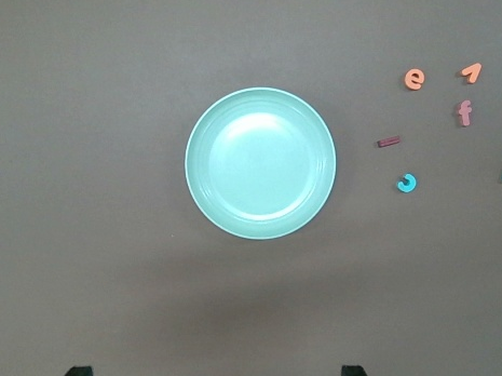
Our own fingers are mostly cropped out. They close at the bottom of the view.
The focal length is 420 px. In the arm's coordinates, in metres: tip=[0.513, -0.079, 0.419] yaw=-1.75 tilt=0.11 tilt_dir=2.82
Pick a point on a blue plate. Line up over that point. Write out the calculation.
Blue plate: at (259, 162)
Spot straight below the gripper: (242, 201)
Error right in the picture ≈ 0.024 m
Error up in the picture ≈ 0.052 m
Picture right, in the arm's axes = (cos(yaw), sin(yaw)) = (cos(-1.75), sin(-1.75)) = (-0.178, -0.984)
Picture up, in the arm's axes = (-sin(yaw), cos(yaw)) = (0.984, -0.178)
Move = error right × picture right + error up × picture up = 0.024 × (-0.178, -0.984) + 0.052 × (0.984, -0.178) = (0.047, -0.033) m
Target = tip + move = (0.513, -0.079) + (0.047, -0.033) = (0.560, -0.112) m
Length of the move = √(0.047² + (-0.033)²) = 0.057 m
Lined up before the move (within 0.02 m)? 0.057 ≥ 0.02, so no
